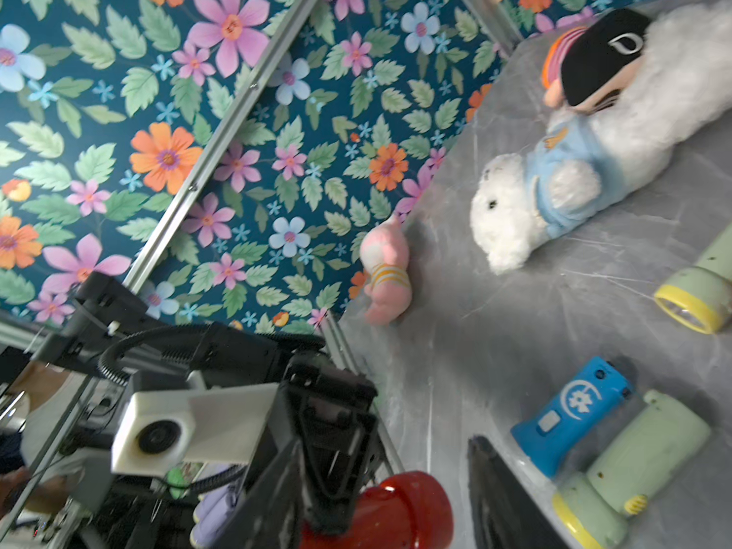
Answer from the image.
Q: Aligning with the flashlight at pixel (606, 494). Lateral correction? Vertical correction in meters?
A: right 0.171 meters; down 0.168 meters
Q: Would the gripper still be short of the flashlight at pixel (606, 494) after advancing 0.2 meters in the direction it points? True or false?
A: false
